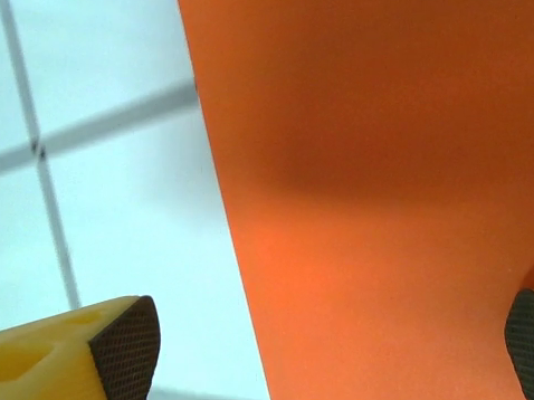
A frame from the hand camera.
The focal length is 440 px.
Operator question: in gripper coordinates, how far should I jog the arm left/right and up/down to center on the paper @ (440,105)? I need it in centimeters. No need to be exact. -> 2 cm to the right, 4 cm up
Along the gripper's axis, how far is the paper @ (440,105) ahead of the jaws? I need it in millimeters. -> 16 mm
